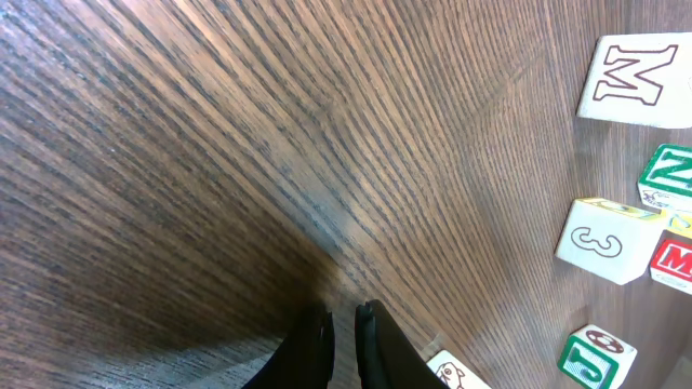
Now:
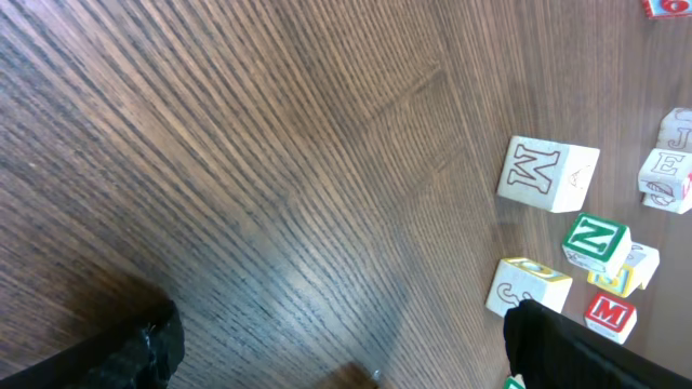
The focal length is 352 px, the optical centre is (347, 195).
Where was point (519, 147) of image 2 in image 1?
[612, 49]
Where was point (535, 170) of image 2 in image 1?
[637, 76]
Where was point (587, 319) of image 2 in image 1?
[653, 269]
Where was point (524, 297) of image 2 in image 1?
[609, 241]
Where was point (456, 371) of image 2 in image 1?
[521, 329]
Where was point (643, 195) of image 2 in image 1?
out of view
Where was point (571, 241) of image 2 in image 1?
[650, 178]
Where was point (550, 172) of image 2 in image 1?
[661, 75]
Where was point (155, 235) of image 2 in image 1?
[153, 158]
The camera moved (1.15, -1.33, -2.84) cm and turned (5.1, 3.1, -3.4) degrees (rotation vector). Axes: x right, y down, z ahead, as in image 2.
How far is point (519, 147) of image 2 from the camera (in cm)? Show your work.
In image 1: (612, 49)
Lens distortion: small
Corrected for the turn = (612, 49) rotated by (-5.1, -3.1, 3.4) degrees = (583, 103)
Disparity in x = 583 - 519 = 64 px
Pixels from centre = 583 - 347 = 236 px
Depth = (focal length * move right - pixels from centre * move ahead) / disparity = (352 * 1.15 - 236 * (-2.84)) / 64 = (404.8 - (-670.24)) / 64 = 1075.04 / 64 = 16.8 cm
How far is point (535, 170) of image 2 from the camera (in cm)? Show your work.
In image 1: (637, 76)
Lens distortion: small
Corrected for the turn = (637, 76) rotated by (-5.1, -3.1, 3.4) degrees = (605, 130)
Disparity in x = 605 - 535 = 70 px
Pixels from centre = 605 - 347 = 258 px
Depth = (focal length * move right - pixels from centre * move ahead) / disparity = (352 * 1.15 - 258 * (-2.84)) / 70 = (404.8 - (-732.72)) / 70 = 1137.52 / 70 = 16.3 cm
